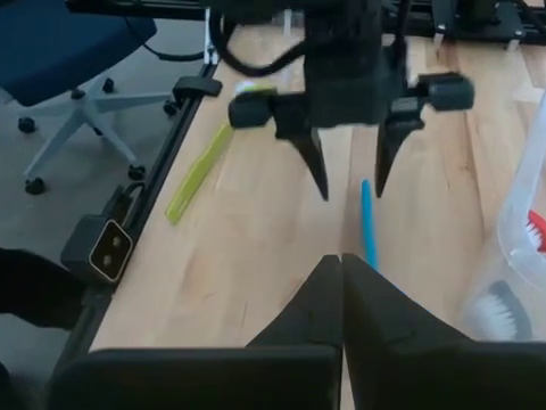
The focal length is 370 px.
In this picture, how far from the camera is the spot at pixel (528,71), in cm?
It's roughly 47.6 cm from the lens.
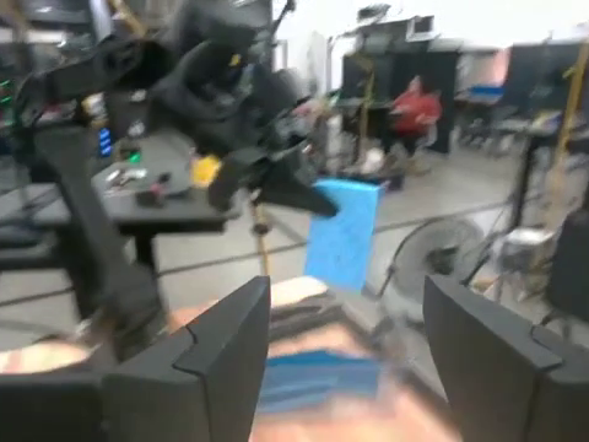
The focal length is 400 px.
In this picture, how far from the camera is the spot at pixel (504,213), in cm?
It's roughly 391.9 cm from the lens.
